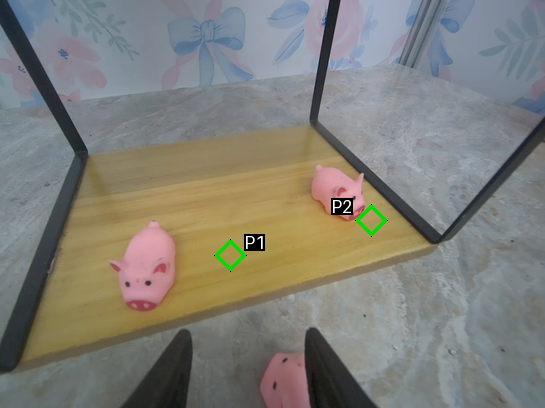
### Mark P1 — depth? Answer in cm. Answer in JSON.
{"estimate_cm": 16.5}

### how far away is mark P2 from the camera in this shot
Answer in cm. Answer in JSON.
{"estimate_cm": 20.2}

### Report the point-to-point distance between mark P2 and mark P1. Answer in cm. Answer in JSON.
{"estimate_cm": 12.1}

